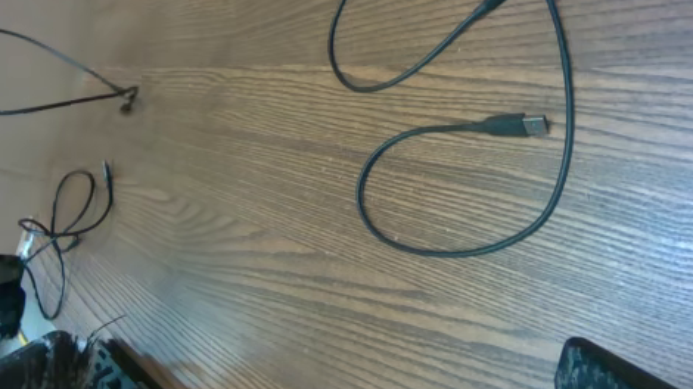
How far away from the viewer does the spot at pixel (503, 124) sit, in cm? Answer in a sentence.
From the lens, the spot at pixel (503, 124) is about 32.4 cm away.

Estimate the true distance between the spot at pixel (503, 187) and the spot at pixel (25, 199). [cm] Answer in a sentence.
Between the spot at pixel (503, 187) and the spot at pixel (25, 199), the distance is 88.5 cm.

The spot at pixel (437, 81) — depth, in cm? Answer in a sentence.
The spot at pixel (437, 81) lies at roughly 36.4 cm from the camera.

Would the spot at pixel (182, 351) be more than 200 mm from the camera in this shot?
yes

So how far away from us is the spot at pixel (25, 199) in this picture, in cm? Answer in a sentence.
Seen from the camera, the spot at pixel (25, 199) lies at a depth of 86.0 cm.

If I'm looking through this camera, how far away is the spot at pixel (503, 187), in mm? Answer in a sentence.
The distance between the lens and the spot at pixel (503, 187) is 318 mm.

